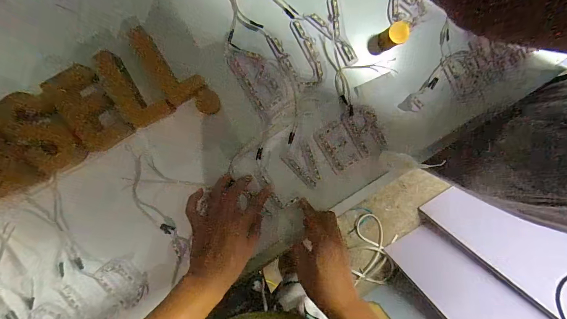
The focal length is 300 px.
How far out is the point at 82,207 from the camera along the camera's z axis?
1.487 feet

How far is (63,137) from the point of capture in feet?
1.413

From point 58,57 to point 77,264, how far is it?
1.013 feet

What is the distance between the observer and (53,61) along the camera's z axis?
424 mm

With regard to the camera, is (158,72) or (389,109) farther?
(389,109)

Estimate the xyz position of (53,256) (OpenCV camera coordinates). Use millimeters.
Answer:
(-351, 148, 450)

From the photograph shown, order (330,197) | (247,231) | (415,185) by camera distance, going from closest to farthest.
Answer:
(247,231), (330,197), (415,185)

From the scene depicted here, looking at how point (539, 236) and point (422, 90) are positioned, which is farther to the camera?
point (539, 236)

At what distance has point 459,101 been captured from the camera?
20.56 inches

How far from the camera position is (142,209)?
0.463m

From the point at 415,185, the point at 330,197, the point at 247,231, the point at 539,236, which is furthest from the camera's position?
the point at 415,185

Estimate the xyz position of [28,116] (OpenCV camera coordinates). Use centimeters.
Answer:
(-35.4, -6.0, 41.0)

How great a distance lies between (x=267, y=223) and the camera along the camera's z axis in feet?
1.584

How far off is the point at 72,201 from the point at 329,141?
41.0 centimetres

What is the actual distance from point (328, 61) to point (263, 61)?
10.6 centimetres

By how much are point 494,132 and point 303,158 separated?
37.1cm

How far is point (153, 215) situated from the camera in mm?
466

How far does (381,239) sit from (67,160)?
123.3 centimetres

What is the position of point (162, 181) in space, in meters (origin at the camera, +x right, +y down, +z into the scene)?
(-0.191, 0.034, 0.467)

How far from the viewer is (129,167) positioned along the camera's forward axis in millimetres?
457

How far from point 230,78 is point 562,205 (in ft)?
1.806

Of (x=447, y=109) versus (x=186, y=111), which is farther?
(x=447, y=109)

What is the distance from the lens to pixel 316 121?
1.588 ft
